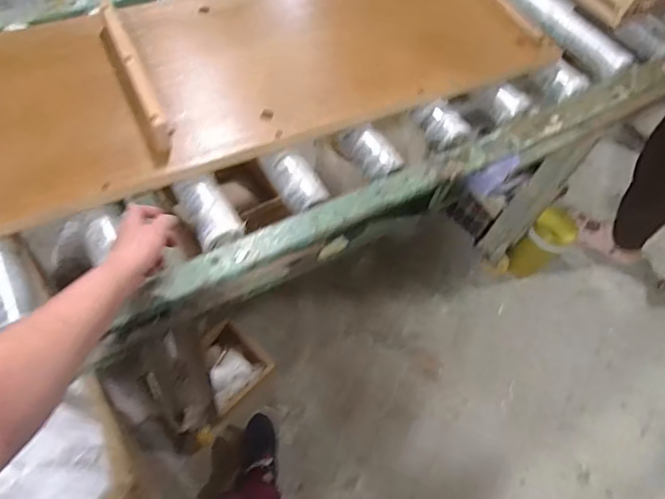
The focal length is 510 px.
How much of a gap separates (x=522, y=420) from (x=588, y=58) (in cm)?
92.5

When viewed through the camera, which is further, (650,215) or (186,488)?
(650,215)

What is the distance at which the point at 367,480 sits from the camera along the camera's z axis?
128.7cm

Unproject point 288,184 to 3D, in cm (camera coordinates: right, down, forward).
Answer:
(-7.2, -10.4, 79.6)

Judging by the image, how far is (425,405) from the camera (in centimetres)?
142.3

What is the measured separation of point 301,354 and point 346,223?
28.21 inches

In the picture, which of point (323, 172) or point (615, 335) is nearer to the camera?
point (323, 172)

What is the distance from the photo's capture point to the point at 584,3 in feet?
3.757

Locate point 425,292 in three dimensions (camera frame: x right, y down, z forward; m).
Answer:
(0.277, 0.127, 1.581)

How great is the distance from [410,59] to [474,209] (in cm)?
72.1

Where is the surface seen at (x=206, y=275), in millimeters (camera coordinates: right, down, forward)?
(-179, 35, 702)

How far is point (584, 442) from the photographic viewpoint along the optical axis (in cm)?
143.7

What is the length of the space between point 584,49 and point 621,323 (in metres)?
0.908

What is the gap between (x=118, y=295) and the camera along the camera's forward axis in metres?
0.507

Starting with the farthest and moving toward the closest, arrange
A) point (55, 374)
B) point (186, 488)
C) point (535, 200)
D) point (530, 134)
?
point (535, 200) → point (186, 488) → point (530, 134) → point (55, 374)

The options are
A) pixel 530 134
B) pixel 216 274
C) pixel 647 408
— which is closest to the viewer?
pixel 216 274

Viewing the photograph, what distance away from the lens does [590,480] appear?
139.1 cm

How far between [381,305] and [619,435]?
0.715 m

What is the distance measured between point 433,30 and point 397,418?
0.966 meters

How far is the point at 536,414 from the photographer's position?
1.447 m

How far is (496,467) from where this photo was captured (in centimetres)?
136.4

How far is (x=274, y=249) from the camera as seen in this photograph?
0.728 meters

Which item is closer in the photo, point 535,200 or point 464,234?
point 535,200
